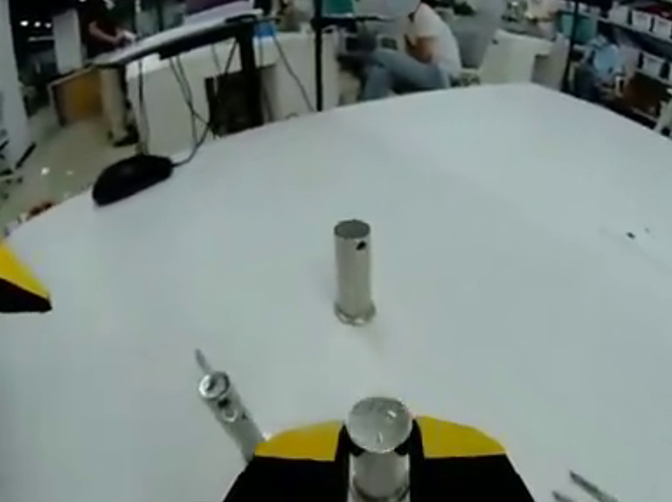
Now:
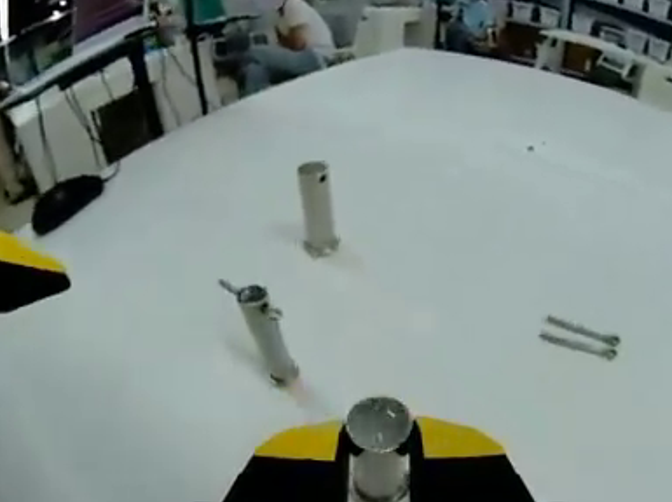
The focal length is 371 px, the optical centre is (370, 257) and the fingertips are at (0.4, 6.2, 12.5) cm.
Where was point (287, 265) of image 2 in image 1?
[309, 323]
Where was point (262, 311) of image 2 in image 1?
[221, 408]
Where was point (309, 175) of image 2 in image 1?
[347, 239]
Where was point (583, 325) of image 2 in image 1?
[608, 489]
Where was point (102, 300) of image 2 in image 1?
[125, 300]
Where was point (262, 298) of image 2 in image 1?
[224, 393]
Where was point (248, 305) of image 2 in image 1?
[209, 399]
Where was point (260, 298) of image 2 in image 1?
[223, 392]
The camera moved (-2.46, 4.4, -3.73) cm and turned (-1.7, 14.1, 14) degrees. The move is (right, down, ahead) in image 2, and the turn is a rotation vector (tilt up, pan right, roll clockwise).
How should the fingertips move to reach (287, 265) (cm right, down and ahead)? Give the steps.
Match in image 1: (309, 323)
Lens distortion: small
Corrected for the turn = (309, 323) rotated by (1.7, -14.1, -14) degrees = (229, 341)
Parallax in y = 341 - 265 = 76 px
Pixels from centre = 341 - 257 = 84 px
Depth = (focal length * move down - pixels from centre * move ahead) / parallax = (371 * 4.4 - 84 * (-3.73)) / 76 = (1632.4 - (-313.32)) / 76 = 1945.72 / 76 = 25.6 cm
Right of the camera = (x - centre x) * depth / focal length = (287 - 370) * 25.6 / 371 = -5.7 cm
Down from the camera = (y - centre y) * depth / focal length = (265 - 257) * 25.6 / 371 = 0.6 cm
Offset = (right, down, depth) - fingertips = (-5.7, 0.6, 25.6) - (0.4, 6.2, 12.5) = (-6.1, -5.6, 13.1) cm
Between the fingers? no
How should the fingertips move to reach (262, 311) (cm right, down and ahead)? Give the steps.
Match in image 1: (221, 408)
Lens distortion: too large to triangulate
Estimated depth ~ 14.6 cm
Right of the camera ~ -4.4 cm
Down from the camera ~ 2.2 cm
Offset = (right, down, depth) - fingertips = (-4.4, 2.2, 14.6) - (0.4, 6.2, 12.5) = (-4.8, -4.0, 2.1) cm
Between the fingers? no
